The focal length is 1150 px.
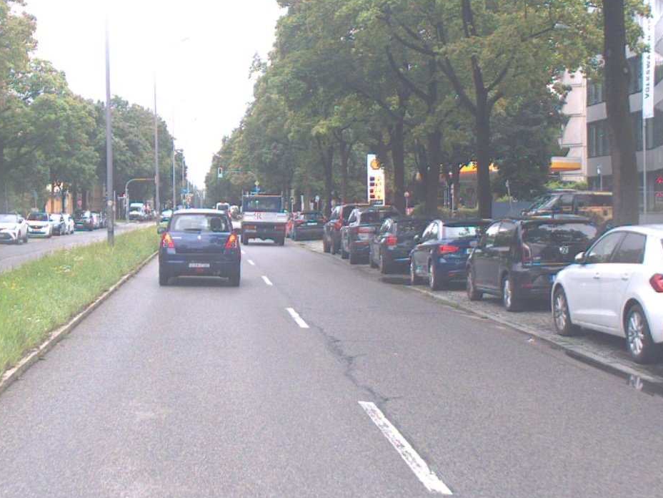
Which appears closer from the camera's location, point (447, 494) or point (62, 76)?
point (447, 494)

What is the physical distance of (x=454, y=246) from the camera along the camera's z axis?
76.8 feet

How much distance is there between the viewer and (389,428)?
27.7 ft

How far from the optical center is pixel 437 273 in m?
23.6

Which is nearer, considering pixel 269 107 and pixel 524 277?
pixel 524 277

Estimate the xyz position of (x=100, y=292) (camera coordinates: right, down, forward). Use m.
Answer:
(-3.81, 0.68, 18.82)

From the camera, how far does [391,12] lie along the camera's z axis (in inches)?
1222

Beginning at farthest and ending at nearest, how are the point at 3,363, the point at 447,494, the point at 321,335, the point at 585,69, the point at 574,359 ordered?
the point at 585,69 → the point at 321,335 → the point at 574,359 → the point at 3,363 → the point at 447,494

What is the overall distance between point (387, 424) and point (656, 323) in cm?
490

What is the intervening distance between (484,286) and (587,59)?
1183 cm

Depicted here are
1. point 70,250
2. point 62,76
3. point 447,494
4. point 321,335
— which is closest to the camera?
point 447,494

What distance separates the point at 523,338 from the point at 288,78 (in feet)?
75.6

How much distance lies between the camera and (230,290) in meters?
22.5

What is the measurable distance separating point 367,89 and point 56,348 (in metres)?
27.6

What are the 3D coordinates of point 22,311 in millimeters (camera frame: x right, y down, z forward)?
(-3351, 649, 12309)

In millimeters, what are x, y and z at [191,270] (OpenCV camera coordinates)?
(-2716, 394, 22373)

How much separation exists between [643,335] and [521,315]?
5.24m

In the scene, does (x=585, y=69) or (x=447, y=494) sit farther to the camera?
(x=585, y=69)

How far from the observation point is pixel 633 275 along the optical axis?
1316 centimetres

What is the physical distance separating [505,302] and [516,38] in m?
10.2

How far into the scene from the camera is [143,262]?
3044cm

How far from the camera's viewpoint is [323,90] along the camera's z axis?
41.3 meters

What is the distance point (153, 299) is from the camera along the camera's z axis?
19.6 metres
